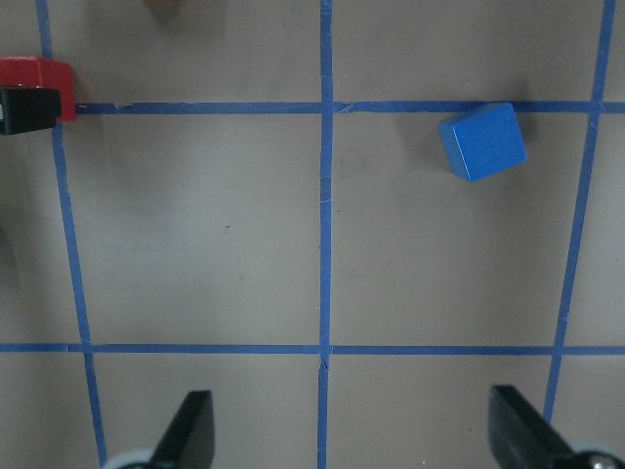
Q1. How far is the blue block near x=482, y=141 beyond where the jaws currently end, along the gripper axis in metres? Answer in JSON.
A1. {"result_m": 0.213}

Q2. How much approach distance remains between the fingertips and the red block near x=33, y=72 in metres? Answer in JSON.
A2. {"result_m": 0.213}

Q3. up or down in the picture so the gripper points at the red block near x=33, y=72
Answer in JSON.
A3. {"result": "up"}

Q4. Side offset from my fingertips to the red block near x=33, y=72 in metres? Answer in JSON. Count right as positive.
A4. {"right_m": -0.233}

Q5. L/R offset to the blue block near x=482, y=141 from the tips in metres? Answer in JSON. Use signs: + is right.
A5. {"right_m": 0.121}

